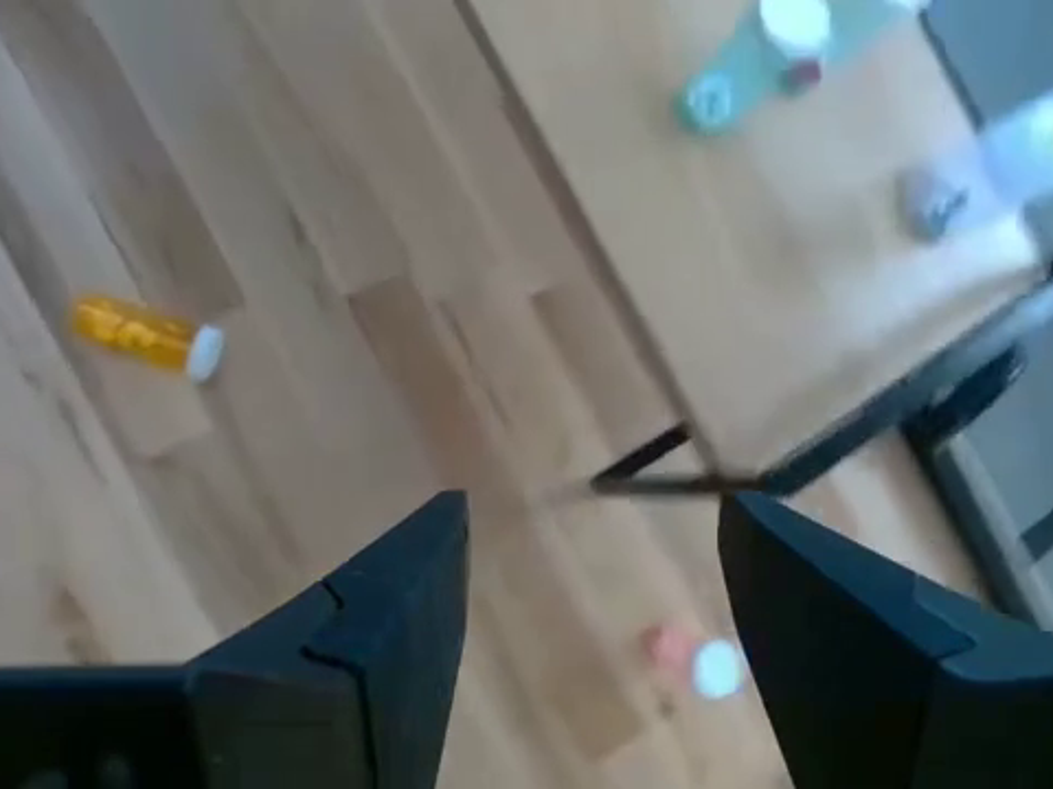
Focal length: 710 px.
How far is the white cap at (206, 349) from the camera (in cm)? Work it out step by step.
Actual size ≈ 2.9 cm
Endpoints: (196, 382), (214, 328)
Size in pixels = √((214 - 196)² + (382 - 328)²) = 57 px
Depth = focal length × actual size / size in pixels = 710 × 2.9 / 57 = 36.1 cm
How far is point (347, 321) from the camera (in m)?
0.381
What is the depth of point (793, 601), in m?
0.082
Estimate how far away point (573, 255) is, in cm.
42.4
